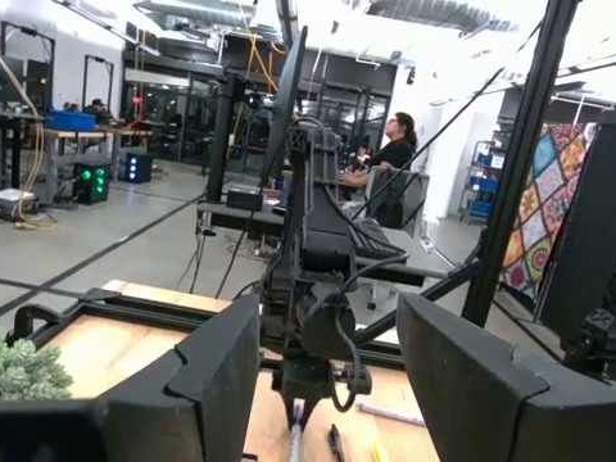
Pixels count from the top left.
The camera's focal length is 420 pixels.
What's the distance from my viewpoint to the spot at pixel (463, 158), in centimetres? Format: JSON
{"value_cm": 532.2}
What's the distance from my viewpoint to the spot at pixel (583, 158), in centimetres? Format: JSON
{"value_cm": 335.3}
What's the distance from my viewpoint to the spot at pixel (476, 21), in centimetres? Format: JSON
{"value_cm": 424.9}
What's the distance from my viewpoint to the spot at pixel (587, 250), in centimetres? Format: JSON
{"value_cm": 312.7}
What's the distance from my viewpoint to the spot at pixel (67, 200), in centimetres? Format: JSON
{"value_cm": 456.1}
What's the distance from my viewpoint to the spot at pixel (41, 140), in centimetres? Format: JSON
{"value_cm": 408.9}
